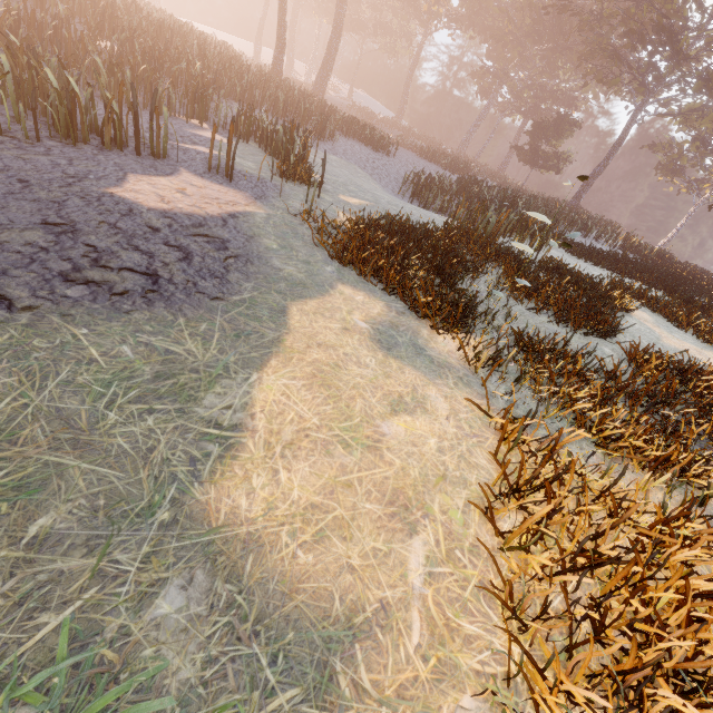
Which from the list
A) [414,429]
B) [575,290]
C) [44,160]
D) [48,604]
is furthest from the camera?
[575,290]

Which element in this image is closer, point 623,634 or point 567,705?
point 567,705

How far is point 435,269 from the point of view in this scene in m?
6.98

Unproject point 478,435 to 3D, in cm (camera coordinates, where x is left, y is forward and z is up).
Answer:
(-121, 355, -78)

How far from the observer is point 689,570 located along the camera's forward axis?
2625 mm

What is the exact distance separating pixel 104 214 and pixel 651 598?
677 centimetres

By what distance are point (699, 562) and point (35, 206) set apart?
7517 millimetres

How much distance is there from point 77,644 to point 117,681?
23 cm

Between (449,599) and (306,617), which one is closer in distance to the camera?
(306,617)

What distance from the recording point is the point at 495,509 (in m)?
2.79

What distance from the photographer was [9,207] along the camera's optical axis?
13.3 feet

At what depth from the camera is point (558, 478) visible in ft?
9.57

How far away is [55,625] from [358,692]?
53.9 inches

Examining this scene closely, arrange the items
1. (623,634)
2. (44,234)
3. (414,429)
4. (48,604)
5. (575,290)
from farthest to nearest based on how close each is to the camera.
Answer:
(575,290), (44,234), (414,429), (623,634), (48,604)

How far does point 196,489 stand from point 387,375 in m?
2.18

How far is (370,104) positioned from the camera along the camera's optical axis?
70.3 meters

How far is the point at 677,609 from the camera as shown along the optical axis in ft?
8.34

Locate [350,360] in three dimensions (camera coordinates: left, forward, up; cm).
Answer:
(7, 382, -4)

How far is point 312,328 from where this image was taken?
4.08 metres

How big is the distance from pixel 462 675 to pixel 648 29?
4815 cm

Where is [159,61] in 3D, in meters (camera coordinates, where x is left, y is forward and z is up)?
(6.87, 12.46, 10.30)

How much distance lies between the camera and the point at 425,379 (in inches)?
159
